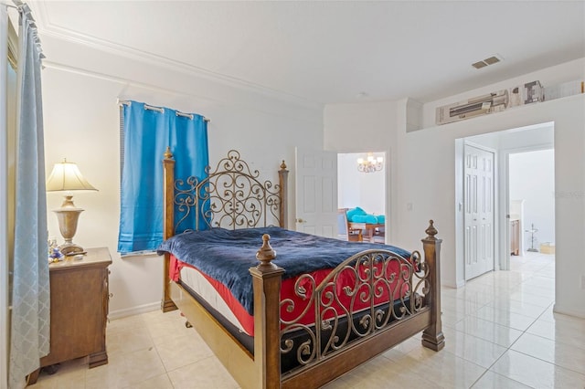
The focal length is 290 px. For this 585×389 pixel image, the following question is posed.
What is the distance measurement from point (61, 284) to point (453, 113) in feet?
15.1

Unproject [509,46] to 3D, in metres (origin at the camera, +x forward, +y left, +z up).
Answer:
(2.88, -2.16, 1.48)

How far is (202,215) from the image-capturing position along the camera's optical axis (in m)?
3.42

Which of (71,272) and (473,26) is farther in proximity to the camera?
(473,26)

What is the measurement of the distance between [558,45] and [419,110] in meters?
1.85

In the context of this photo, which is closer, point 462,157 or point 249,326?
point 249,326

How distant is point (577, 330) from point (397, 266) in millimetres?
1929

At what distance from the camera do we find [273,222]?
4.08m

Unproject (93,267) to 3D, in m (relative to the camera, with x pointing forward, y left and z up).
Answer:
(2.09, 1.43, -0.52)

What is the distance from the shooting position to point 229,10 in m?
2.35

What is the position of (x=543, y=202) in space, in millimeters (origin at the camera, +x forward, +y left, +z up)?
(6449, -5589, -173)

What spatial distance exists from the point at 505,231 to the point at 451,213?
1.55 m

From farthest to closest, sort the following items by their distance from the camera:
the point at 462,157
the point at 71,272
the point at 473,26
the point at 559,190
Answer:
1. the point at 462,157
2. the point at 559,190
3. the point at 473,26
4. the point at 71,272

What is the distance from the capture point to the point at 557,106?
3043 millimetres

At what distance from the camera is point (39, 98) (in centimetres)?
197

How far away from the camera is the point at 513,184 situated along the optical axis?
692 centimetres

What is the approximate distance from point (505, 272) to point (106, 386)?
5310mm

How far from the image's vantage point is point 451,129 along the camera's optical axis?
3938 millimetres

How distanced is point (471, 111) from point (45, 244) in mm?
4605

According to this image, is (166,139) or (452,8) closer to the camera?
(452,8)

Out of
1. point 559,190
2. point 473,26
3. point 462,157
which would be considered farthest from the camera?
point 462,157

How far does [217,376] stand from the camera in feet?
6.46

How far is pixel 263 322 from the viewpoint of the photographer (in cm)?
135
